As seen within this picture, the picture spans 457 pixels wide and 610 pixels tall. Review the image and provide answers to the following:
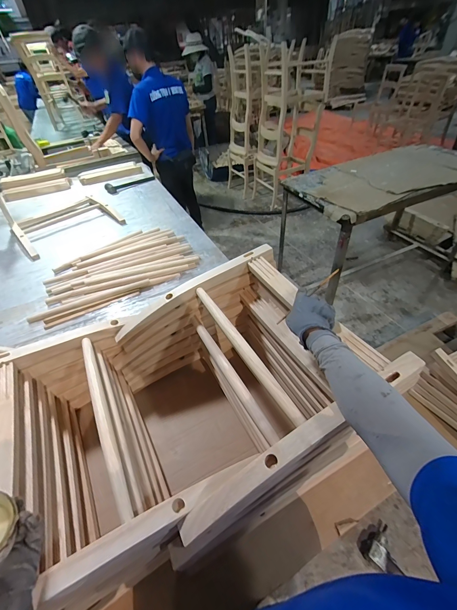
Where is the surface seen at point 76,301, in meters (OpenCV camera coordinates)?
(-0.532, -0.013, 0.986)

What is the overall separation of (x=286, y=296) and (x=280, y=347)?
13.8 cm

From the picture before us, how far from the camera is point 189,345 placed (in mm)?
814

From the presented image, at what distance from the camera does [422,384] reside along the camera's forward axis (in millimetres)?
1377

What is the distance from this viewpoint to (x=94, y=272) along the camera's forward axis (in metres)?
1.083

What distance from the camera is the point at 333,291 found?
1.747m

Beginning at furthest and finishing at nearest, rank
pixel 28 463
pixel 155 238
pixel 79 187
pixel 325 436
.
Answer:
pixel 79 187, pixel 155 238, pixel 28 463, pixel 325 436

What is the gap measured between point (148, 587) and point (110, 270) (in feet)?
3.000

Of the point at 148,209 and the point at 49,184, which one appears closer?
the point at 148,209

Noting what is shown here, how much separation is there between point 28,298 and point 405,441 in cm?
126.3

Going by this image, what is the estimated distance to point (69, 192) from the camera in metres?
1.977

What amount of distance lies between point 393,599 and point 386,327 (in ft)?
6.350

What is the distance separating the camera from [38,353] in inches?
24.74

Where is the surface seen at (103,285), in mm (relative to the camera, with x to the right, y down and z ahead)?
(-454, -71, 1027)

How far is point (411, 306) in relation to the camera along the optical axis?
211.7 cm

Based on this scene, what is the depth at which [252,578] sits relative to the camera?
528 mm

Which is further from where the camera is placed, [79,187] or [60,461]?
[79,187]

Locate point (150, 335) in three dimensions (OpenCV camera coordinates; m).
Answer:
(-0.200, 0.079, 0.722)

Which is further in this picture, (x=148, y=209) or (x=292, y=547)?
(x=148, y=209)

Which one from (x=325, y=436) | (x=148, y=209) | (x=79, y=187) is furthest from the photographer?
(x=79, y=187)

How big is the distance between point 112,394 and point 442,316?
2.107 m

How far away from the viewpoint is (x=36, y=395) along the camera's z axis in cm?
64.4

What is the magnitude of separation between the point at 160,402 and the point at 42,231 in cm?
120.1
